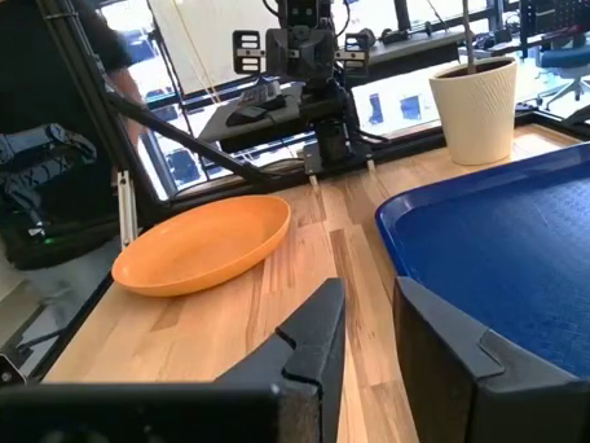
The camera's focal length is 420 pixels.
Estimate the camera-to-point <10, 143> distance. approximately 74.7 centimetres
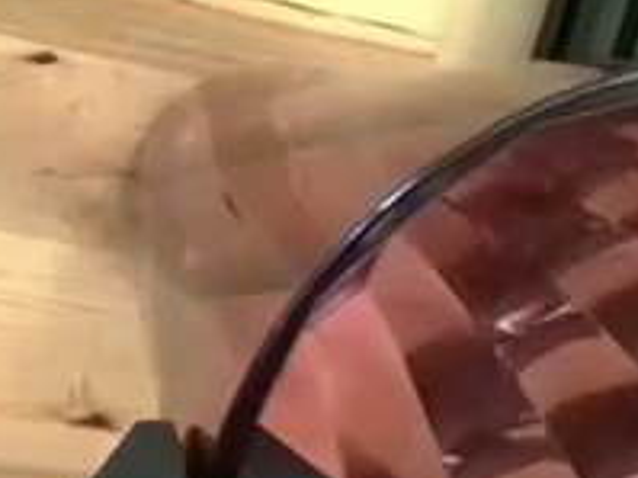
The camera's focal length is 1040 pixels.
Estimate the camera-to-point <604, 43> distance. approximately 27.0 centimetres
